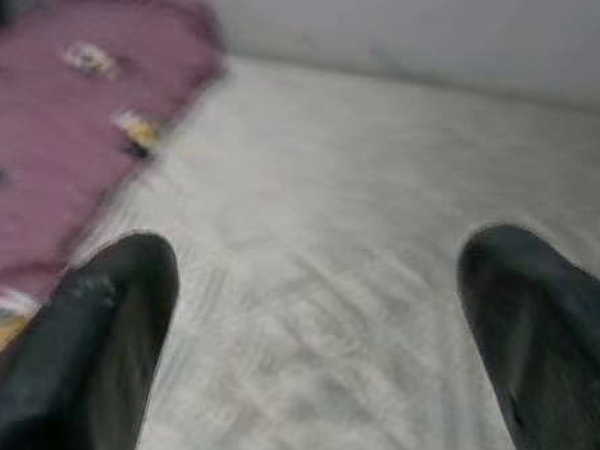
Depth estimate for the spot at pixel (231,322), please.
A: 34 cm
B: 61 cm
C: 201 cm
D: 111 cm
B: 61 cm
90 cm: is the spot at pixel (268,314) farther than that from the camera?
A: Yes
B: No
B: No
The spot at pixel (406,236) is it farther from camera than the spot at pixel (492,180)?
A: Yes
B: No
B: No
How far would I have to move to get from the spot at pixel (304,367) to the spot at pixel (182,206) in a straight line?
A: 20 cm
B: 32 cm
B: 32 cm
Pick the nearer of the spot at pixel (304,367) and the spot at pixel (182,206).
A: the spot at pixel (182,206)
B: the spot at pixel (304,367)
B: the spot at pixel (304,367)
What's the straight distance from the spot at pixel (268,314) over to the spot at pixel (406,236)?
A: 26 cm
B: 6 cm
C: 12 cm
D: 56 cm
A: 26 cm
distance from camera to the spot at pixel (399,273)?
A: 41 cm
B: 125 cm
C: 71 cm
C: 71 cm
